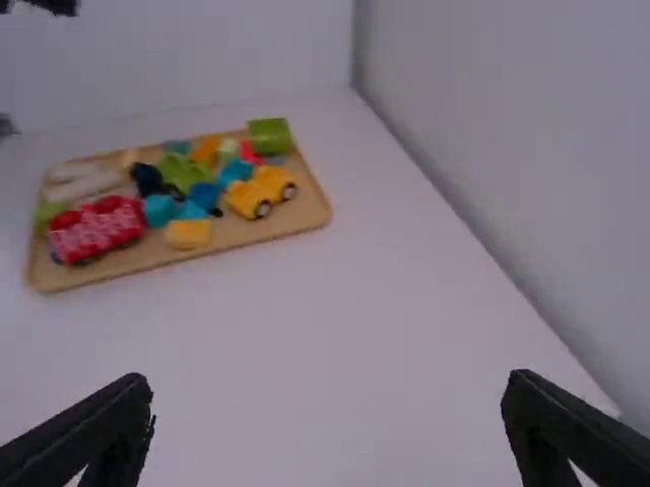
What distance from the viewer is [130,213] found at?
0.49 metres

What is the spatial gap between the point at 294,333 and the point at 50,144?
1.872 ft

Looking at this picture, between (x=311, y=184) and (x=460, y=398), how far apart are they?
1.168 feet

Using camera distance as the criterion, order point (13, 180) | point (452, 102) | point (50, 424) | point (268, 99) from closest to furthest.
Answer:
point (50, 424), point (452, 102), point (13, 180), point (268, 99)

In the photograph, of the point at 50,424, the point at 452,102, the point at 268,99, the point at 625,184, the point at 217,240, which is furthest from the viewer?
the point at 268,99

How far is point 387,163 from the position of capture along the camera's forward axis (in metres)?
0.64

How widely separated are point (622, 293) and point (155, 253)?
50.5 centimetres

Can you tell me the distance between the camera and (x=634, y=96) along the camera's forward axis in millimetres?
320

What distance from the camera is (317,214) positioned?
54.8cm

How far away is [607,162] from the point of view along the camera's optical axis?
0.35 metres

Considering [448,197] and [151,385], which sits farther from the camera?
[448,197]

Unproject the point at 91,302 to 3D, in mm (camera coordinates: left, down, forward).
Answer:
(265, 62, 446)

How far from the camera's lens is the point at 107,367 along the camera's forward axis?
15.44 inches

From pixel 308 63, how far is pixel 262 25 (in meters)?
0.11

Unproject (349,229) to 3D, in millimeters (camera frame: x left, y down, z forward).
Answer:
(-31, -25, 532)

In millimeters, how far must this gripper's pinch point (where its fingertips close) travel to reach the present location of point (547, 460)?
48

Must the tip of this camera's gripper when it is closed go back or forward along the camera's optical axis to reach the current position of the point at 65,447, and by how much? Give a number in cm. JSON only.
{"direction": "back", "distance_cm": 3.0}

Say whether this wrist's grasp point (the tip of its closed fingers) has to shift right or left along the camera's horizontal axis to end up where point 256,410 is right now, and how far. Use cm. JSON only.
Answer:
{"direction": "left", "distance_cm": 6.5}

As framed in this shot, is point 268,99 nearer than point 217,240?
No

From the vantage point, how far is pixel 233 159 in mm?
610

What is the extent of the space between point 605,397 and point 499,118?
0.32 meters

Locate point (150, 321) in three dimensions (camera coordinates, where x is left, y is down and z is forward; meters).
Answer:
(0.190, 0.079, 0.430)

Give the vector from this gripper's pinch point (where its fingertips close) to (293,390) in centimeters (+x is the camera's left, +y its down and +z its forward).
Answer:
(3.2, 10.1, 28.4)

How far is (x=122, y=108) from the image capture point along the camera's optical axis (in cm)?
72.6

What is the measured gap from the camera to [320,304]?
1.467ft

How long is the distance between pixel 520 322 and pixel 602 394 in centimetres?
9.7
